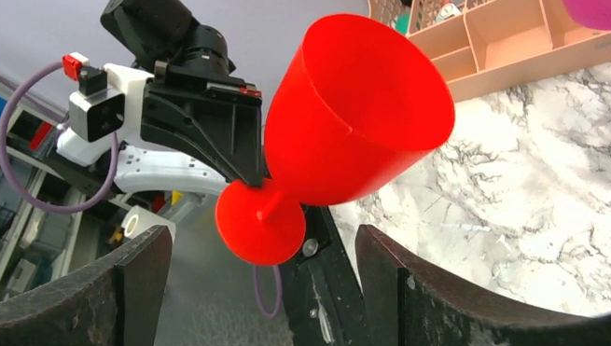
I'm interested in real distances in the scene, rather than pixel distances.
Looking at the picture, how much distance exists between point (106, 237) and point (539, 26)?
304.7 cm

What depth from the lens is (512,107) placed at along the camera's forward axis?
50.8cm

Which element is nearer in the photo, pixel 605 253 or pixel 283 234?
pixel 283 234

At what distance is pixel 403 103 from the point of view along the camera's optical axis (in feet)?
0.66

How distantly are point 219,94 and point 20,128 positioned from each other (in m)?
2.63

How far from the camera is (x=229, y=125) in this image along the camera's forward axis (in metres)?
0.35

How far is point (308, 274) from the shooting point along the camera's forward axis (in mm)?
600

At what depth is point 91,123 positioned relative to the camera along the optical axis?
322 mm

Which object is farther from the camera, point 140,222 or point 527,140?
point 140,222

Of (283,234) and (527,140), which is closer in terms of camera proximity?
(283,234)

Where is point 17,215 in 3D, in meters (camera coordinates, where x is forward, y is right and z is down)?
(2.147, -1.620, 0.240)

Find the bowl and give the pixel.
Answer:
(358, 122)

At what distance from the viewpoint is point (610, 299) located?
0.35 meters

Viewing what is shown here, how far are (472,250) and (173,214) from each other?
2.451ft

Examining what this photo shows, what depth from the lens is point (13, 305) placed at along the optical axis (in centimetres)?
7.4

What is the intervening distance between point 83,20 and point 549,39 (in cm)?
69.5

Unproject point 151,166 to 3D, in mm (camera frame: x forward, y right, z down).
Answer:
(596, -233, -10)

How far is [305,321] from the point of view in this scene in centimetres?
56.0
